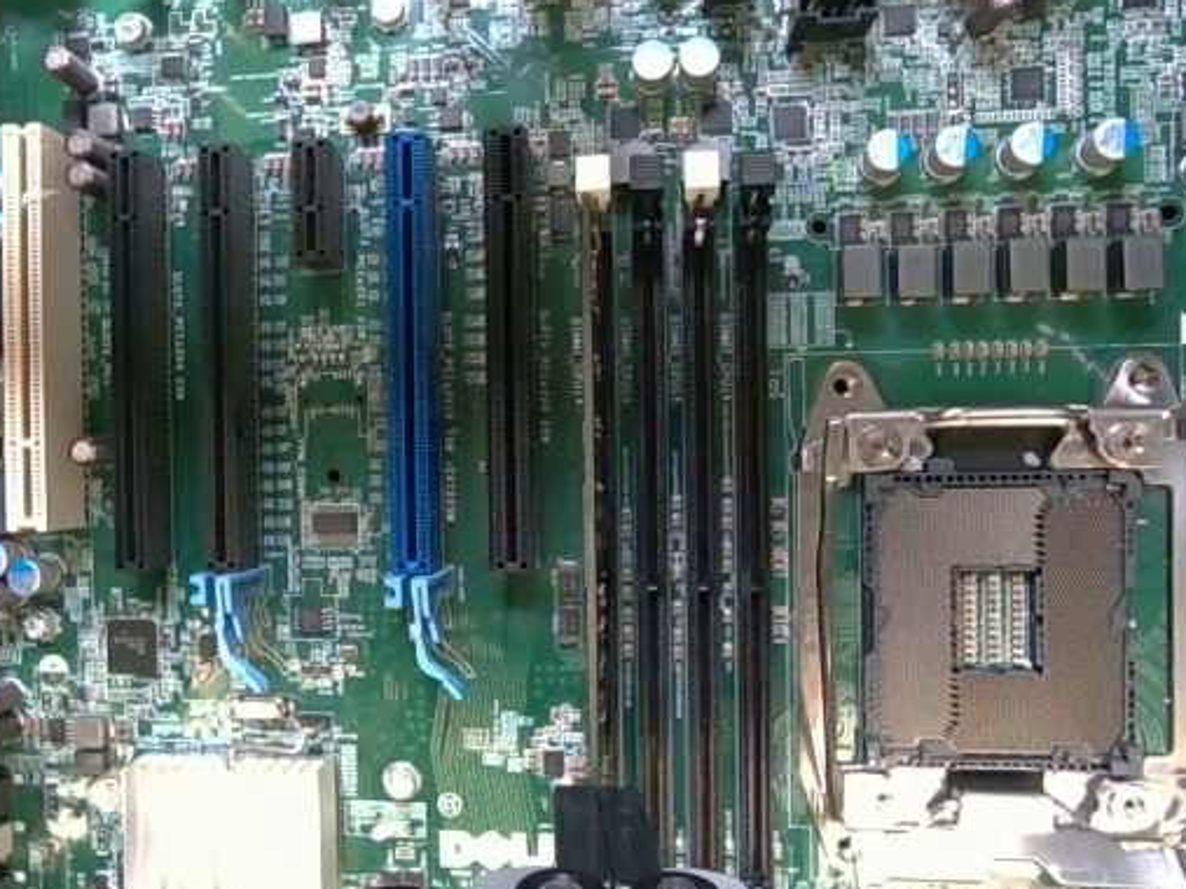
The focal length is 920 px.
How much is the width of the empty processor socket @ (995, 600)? The width across the empty processor socket @ (995, 600) works out to 4.9 cm.
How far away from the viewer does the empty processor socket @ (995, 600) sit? From where the picture was taken, the empty processor socket @ (995, 600) is about 18.3 cm away.
